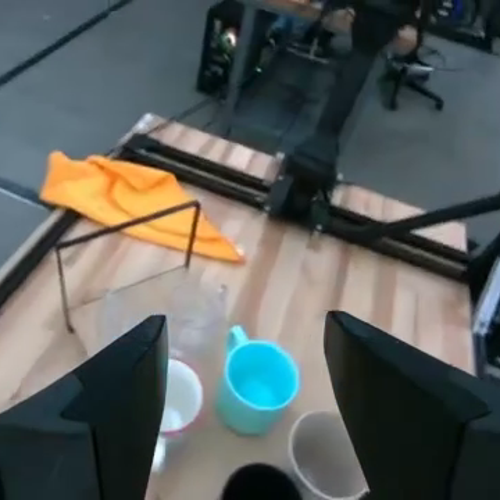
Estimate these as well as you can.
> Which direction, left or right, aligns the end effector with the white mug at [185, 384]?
Left
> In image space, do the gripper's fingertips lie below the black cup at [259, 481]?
No
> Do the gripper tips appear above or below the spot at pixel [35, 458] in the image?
Above
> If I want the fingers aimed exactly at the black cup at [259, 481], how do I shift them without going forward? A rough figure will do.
4cm to the right; 28cm down
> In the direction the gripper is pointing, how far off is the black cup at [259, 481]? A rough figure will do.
22cm
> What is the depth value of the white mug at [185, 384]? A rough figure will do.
48cm
